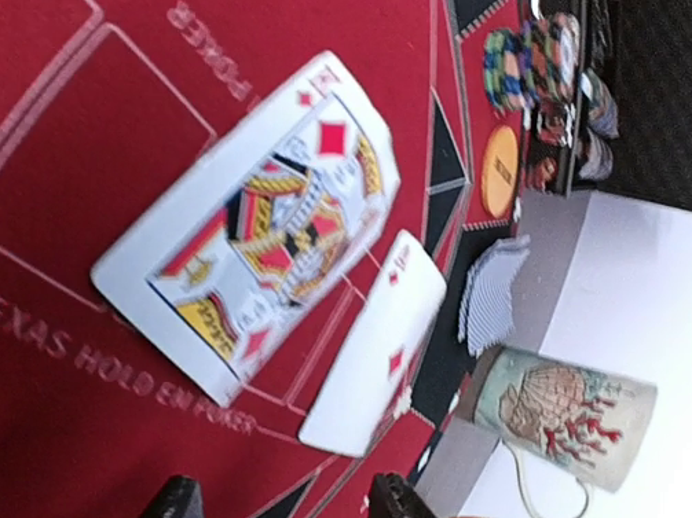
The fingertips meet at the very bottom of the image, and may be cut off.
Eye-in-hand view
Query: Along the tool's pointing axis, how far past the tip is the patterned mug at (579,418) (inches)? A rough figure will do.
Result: 6
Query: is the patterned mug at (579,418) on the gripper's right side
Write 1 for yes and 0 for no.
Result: 1
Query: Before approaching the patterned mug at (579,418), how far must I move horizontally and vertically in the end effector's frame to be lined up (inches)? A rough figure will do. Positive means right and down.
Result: (9, 5)
